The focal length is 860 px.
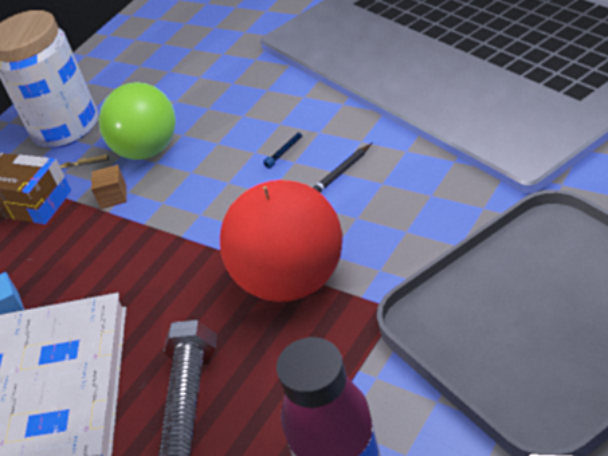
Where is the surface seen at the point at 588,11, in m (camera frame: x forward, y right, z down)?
(0.755, 0.238, -0.183)

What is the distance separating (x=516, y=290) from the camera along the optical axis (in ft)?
1.86

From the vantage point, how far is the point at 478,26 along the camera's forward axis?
0.77 meters

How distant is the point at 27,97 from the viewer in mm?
744

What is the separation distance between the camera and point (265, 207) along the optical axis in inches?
21.93

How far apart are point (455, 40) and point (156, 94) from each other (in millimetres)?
263

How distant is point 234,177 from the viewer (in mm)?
708

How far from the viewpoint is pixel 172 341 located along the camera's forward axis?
0.56 m

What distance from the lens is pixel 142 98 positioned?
70.9 cm

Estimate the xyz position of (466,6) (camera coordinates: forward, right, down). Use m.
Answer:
(0.798, 0.146, -0.202)

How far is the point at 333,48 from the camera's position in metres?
0.79
